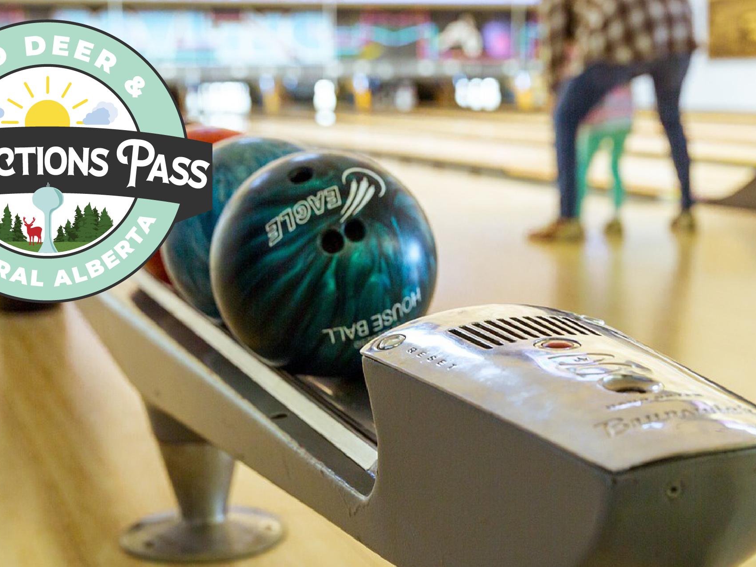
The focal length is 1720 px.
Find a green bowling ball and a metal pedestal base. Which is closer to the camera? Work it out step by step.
Green bowling ball: pixel (320, 260), depth ≈ 170.5 cm
Metal pedestal base: pixel (203, 537), depth ≈ 193.0 cm
Comparison: 170.5 < 193.0
Closer: green bowling ball
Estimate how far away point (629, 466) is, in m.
1.184
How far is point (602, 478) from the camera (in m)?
1.187
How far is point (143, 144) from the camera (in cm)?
149.6
